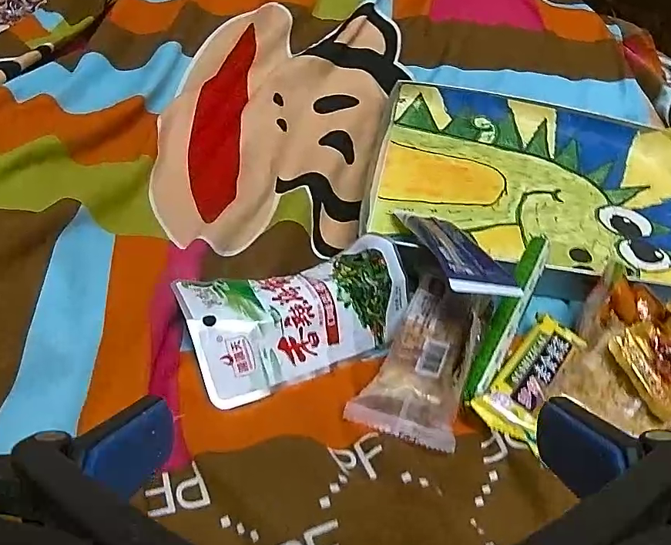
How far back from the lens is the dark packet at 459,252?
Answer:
35.7 centimeters
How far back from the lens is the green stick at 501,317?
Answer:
34.2 centimeters
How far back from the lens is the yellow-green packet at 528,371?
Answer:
32.5 centimeters
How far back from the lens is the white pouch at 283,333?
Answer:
32.0 centimeters
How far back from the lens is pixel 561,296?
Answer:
40.6 centimeters
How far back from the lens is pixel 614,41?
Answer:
62.7 centimeters
